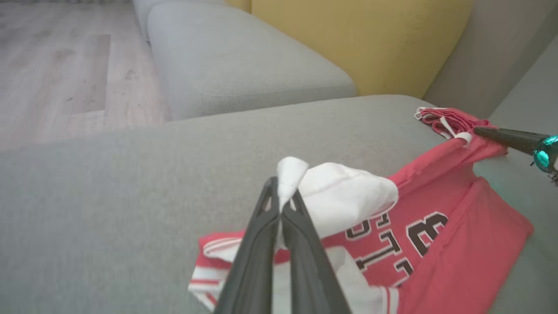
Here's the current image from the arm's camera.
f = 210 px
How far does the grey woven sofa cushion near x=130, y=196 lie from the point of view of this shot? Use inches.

8.7 inches

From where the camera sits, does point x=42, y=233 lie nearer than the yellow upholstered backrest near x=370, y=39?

yes

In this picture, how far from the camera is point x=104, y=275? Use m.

0.166 meters

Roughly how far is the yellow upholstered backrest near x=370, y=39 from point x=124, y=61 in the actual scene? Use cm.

143.2 centimeters

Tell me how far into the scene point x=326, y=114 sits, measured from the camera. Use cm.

41.5 centimeters

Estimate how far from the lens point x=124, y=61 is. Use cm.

129.4 centimeters

